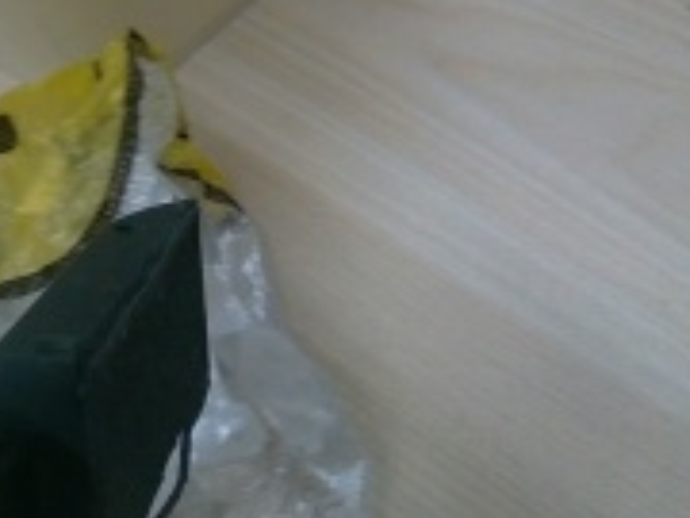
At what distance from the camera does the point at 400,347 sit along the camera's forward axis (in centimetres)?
19.3

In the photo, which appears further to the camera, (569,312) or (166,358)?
(569,312)

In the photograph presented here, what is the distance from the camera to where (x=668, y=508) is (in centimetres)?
17.1

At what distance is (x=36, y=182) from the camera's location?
159mm

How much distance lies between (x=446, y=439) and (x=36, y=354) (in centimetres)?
12.7

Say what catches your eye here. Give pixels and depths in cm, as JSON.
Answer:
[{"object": "yellow smiley", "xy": [51, 239], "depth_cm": 15.4}]

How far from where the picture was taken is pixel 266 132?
0.225m

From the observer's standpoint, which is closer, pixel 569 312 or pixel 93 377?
pixel 93 377

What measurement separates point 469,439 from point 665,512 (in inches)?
1.66

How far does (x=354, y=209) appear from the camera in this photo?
0.211 metres

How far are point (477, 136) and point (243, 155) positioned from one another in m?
0.062

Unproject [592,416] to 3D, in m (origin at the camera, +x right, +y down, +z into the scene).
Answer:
(0.054, 0.034, 0.181)

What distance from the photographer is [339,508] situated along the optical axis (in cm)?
17.1

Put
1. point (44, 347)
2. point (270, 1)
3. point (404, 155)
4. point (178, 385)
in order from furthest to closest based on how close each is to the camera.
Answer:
point (270, 1) > point (404, 155) > point (178, 385) > point (44, 347)

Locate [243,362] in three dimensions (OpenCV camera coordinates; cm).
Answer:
(-2.0, 2.1, 17.1)

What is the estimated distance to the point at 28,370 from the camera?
2.69 inches

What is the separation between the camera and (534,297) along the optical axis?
0.640ft

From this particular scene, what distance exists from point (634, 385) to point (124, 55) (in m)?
0.130
